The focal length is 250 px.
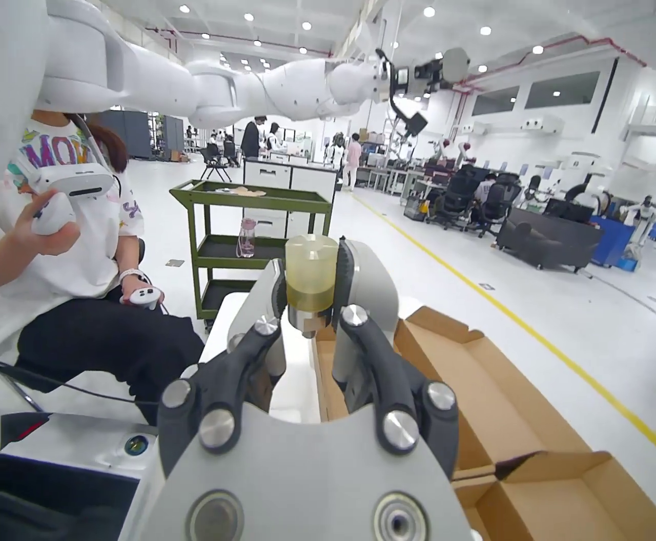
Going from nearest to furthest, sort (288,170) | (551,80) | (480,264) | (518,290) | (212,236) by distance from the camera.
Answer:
(212,236) < (288,170) < (518,290) < (480,264) < (551,80)

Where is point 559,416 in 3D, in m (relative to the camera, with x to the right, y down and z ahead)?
(0.449, 0.296, 0.410)

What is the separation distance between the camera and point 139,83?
13.52 inches

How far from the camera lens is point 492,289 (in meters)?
2.111

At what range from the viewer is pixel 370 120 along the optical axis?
226.21 inches

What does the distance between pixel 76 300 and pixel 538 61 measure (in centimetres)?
729.0

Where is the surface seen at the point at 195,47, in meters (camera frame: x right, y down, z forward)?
(-3.100, -5.260, 5.836)

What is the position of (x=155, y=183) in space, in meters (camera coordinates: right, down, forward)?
(-2.817, -1.284, 4.123)

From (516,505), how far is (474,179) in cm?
434.9

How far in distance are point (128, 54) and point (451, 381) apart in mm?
711

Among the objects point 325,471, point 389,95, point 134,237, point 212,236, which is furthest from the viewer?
point 212,236

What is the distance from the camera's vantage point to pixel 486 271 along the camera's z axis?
2.488 metres

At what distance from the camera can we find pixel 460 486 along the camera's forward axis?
270 millimetres

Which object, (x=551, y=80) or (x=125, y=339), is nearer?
(x=125, y=339)

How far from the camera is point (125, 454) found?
490 mm

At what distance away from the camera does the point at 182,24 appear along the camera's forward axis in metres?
5.192

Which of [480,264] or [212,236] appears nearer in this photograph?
[212,236]

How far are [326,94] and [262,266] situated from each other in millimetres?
877

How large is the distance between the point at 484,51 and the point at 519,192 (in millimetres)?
3261

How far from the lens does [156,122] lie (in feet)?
16.743

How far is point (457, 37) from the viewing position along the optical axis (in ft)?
13.846

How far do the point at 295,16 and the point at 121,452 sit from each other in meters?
6.660
